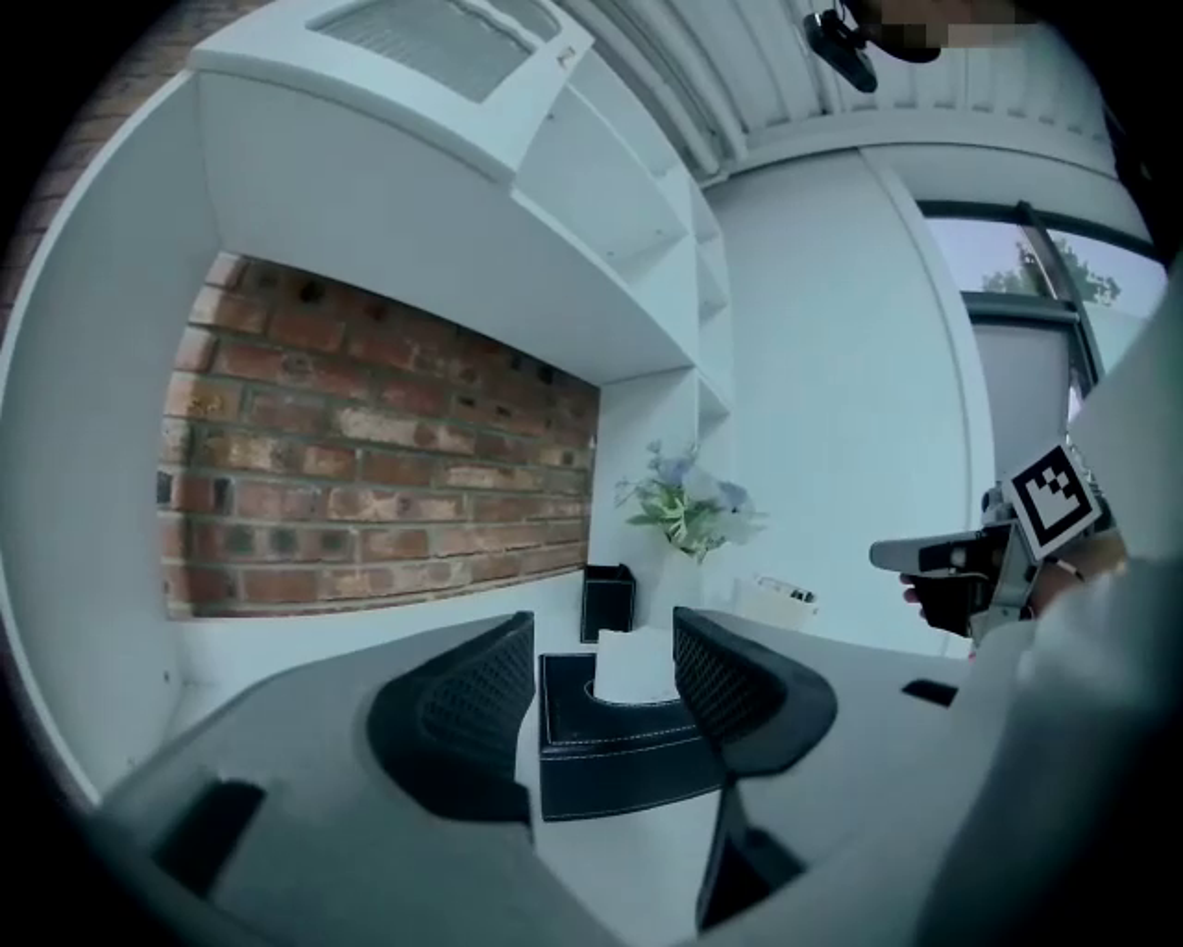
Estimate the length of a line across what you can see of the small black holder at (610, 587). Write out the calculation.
Physical size ≈ 8.4 cm
Opposite edges: (583, 603), (633, 603)
Size in the image = 633 − 583 = 50 px
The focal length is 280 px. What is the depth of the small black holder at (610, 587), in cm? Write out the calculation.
Distance from the camera = focal length × physical size / size in the image = 280 × 8.4 / 50 = 47.0 cm
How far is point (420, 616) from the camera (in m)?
0.349
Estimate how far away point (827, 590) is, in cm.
68.8
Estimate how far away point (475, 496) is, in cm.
47.9
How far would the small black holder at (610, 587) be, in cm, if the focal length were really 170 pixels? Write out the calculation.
Distance from the camera = focal length × physical size / size in the image = 170 × 8.4 / 50 = 28.6 cm
